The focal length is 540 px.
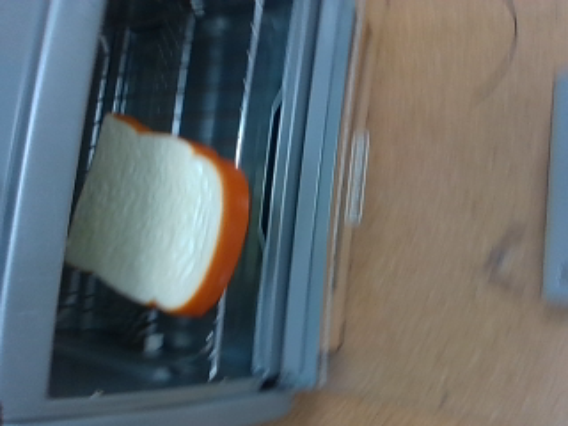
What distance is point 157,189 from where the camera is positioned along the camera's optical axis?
12.78 inches

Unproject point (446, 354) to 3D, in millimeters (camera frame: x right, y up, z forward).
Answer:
(103, -96, 367)

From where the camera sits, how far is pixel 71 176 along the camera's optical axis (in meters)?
0.256

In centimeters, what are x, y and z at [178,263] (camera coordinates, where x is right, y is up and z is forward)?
(-6.5, -2.9, 30.7)

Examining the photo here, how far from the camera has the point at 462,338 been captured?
363 millimetres

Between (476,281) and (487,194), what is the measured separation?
5.9 cm

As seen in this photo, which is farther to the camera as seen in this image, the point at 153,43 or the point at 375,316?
the point at 153,43

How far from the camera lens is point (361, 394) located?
399 mm

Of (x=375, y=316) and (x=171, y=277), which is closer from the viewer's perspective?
(x=171, y=277)

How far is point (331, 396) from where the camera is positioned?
0.413 metres

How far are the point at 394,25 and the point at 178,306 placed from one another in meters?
0.277

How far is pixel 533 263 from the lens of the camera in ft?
1.133

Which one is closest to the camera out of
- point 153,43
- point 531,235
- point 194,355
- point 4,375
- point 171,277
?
point 4,375

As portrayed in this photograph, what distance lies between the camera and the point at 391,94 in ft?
1.384

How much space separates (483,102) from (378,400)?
224 mm

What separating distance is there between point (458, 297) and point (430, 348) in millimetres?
41

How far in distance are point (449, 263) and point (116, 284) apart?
8.69 inches

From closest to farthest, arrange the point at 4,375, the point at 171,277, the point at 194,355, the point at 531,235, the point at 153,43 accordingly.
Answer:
1. the point at 4,375
2. the point at 171,277
3. the point at 531,235
4. the point at 194,355
5. the point at 153,43

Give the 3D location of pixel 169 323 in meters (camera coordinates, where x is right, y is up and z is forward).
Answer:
(-0.094, -0.085, 0.413)

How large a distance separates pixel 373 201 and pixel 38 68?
0.250 m

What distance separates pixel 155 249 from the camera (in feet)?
1.044

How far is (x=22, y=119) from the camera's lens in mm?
250

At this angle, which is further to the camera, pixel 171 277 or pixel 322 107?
pixel 322 107
